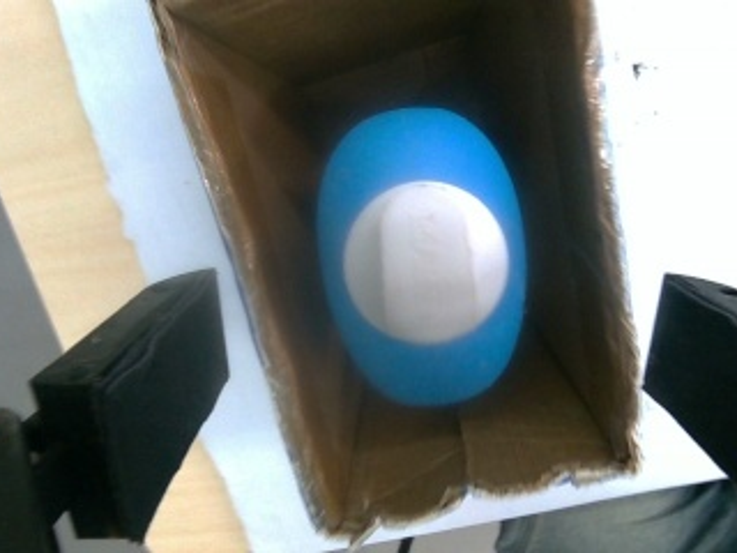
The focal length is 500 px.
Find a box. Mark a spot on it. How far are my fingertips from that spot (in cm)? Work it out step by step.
Where the fingertips would meet: at (430, 310), depth ≈ 11.4 cm
Box: at (530, 432), depth ≈ 16.0 cm
Ahead = object depth - fingertip depth = 16.0 - 11.4 = 4.6 cm
Right of the fingertips ≈ 3.6 cm
Down from the fingertips ≈ 4.2 cm
Distance = √(ahead² + right² + down²) = √(4.6² + 3.6² + 4.2²) = 7.2 cm
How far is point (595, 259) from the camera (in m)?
0.13
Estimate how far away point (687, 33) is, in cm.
26.1
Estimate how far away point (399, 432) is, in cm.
18.8
